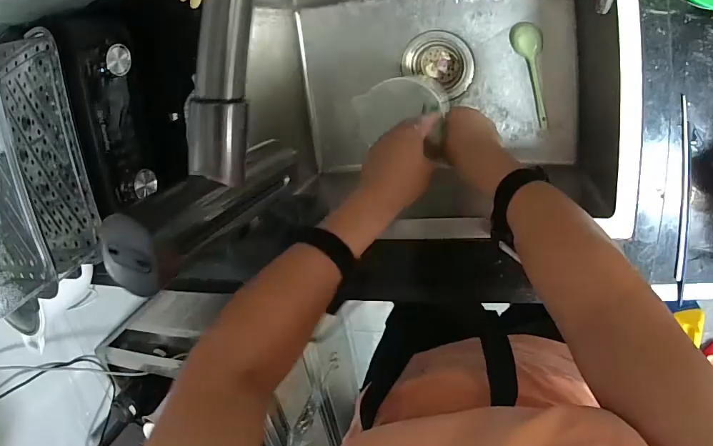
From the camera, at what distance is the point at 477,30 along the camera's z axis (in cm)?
57.9

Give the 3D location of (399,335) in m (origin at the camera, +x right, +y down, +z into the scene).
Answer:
(0.067, 0.176, 0.667)

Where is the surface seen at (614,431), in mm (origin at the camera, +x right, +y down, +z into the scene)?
(152, 122, 204)

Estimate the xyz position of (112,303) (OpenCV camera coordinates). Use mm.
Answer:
(-612, 190, 961)

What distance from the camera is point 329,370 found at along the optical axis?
134.6 centimetres

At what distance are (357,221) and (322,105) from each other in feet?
1.090

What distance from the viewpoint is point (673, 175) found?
1.325 ft

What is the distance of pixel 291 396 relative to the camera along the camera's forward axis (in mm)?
1119

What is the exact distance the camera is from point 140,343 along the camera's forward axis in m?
1.002

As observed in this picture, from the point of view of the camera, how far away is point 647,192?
1.394 feet

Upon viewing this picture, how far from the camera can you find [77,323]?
849 mm

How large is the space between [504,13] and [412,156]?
29.0 centimetres

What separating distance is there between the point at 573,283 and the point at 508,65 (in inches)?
15.38

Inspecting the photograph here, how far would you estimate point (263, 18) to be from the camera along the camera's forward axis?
0.556 metres

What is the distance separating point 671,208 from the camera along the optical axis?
41.9cm
